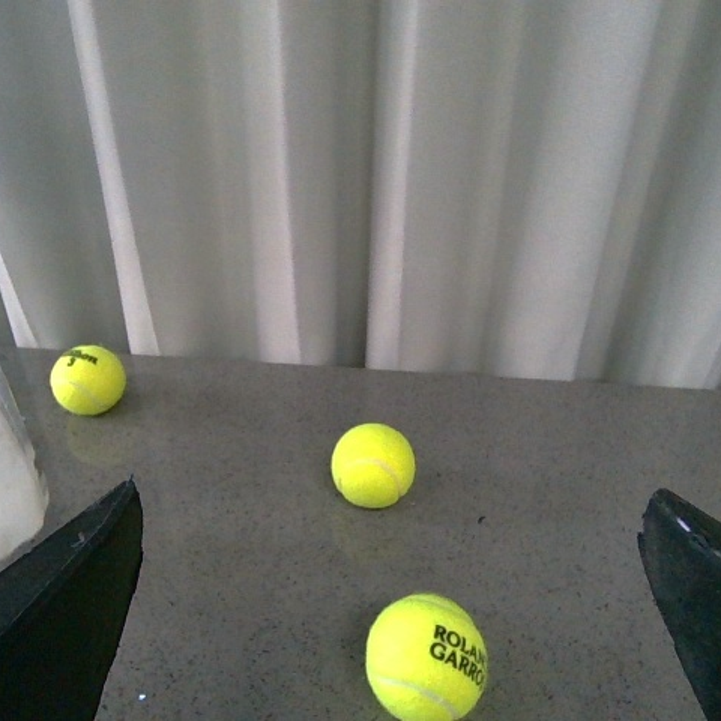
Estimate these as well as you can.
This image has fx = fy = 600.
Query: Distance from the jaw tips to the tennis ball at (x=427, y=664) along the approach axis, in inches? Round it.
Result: 4 in
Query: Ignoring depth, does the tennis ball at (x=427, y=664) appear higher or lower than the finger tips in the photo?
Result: lower
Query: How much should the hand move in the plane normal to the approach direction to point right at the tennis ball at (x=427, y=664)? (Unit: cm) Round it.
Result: right by 4 cm, then down by 21 cm
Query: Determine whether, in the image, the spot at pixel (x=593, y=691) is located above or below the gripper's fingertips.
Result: below
